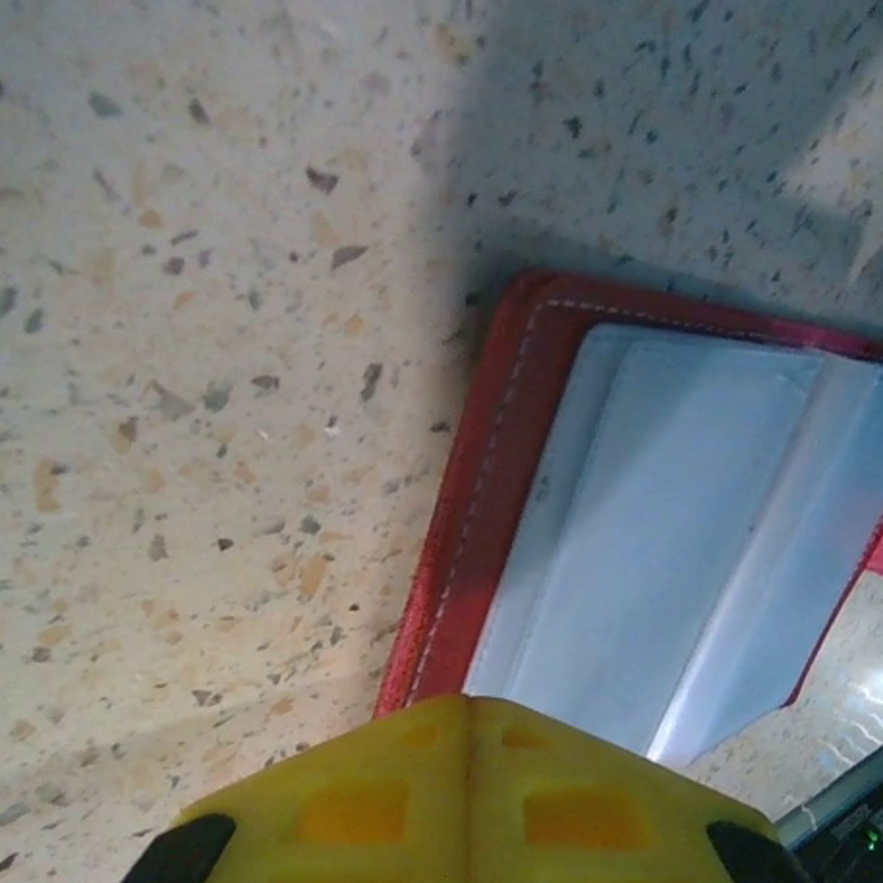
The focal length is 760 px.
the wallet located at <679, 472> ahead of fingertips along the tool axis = 35 millimetres.
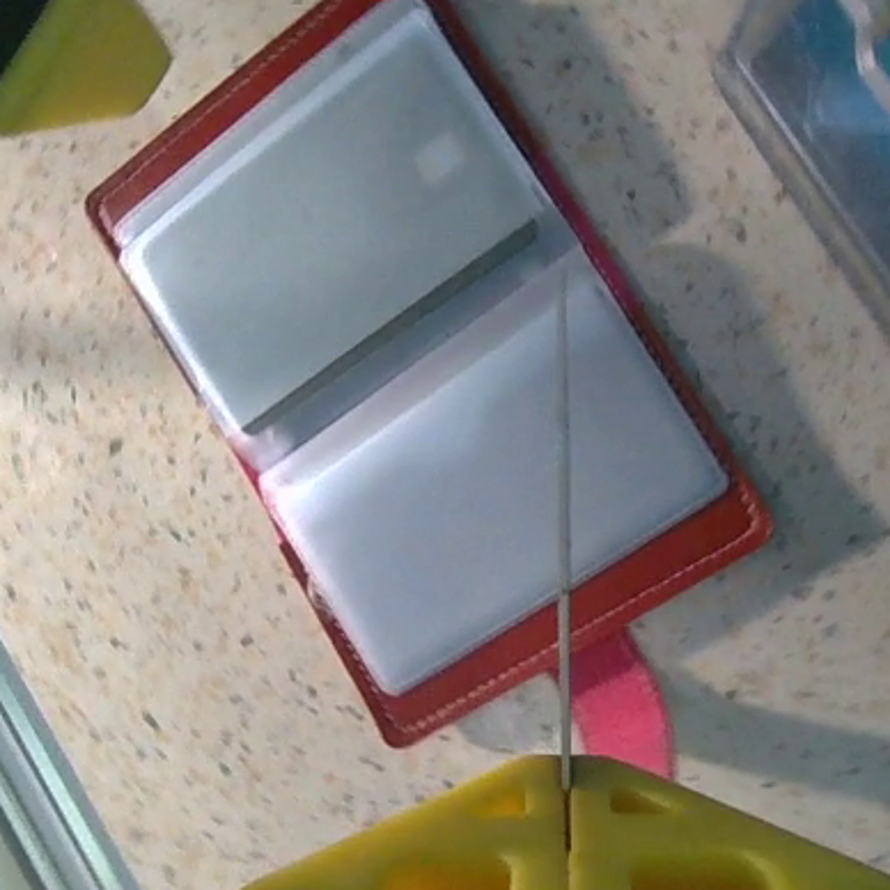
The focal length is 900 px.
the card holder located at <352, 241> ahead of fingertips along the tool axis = 135 millimetres.
